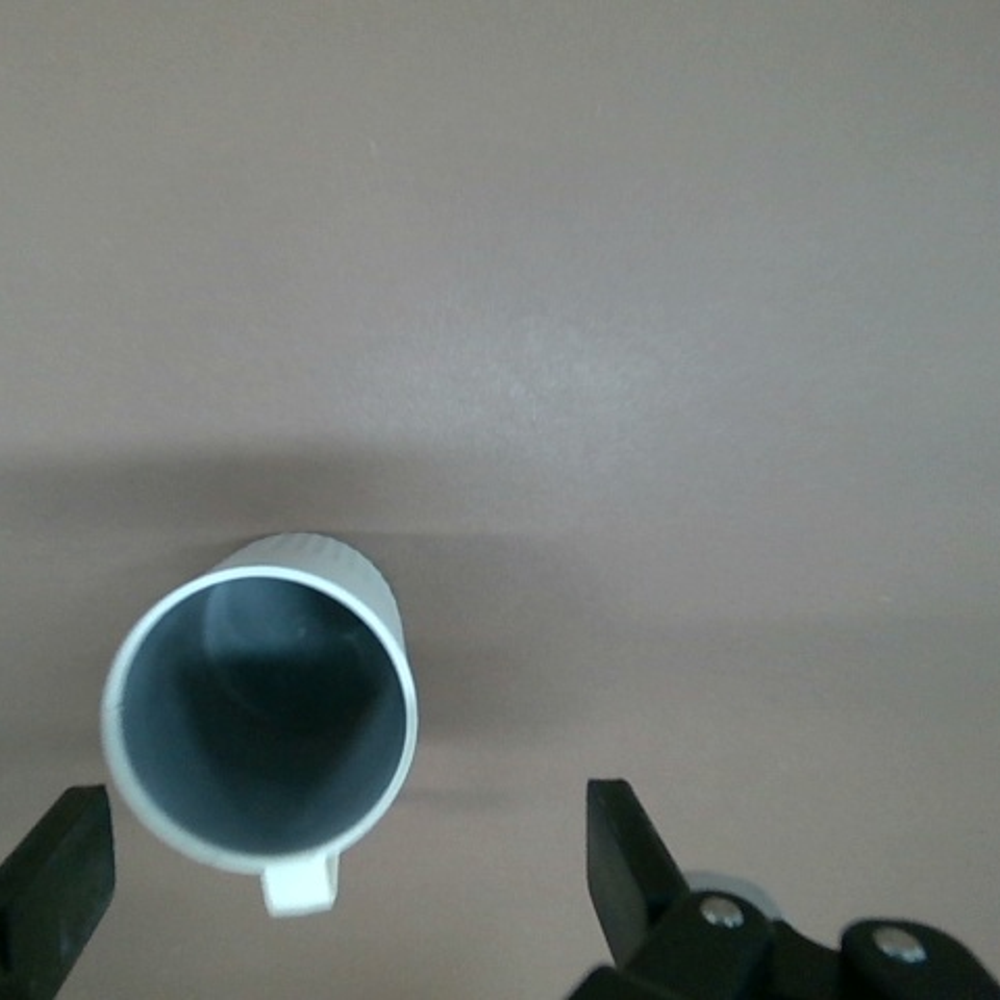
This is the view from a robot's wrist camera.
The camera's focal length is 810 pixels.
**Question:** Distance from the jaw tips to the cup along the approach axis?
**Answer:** 14.5 cm

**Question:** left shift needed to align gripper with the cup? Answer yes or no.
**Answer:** yes

